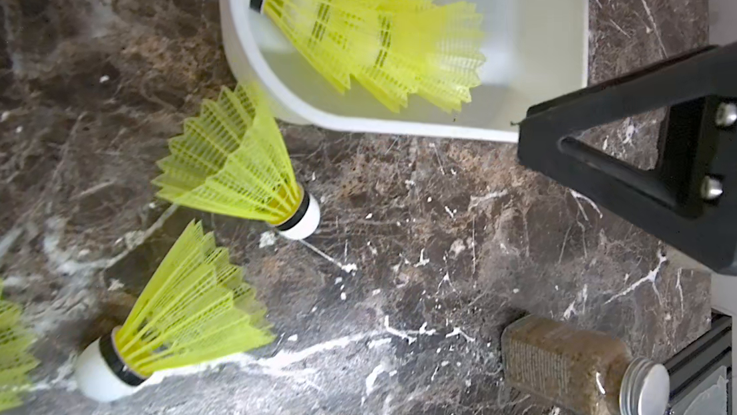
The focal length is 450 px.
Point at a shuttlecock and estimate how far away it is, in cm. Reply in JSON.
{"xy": [194, 320], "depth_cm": 19.1}
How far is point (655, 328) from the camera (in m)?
0.54
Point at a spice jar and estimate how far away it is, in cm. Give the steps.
Location: (577, 367)
Opposite edges: (567, 408), (601, 333)
Size in the image = sqrt((601 - 567)^2 + (408 - 333)^2) = 82 px
True size ≈ 5.7 cm
Depth = focal length * true size / size in the image = 450 * 5.7 / 82 = 31.3 cm
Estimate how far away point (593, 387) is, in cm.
30.8
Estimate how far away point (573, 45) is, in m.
0.32
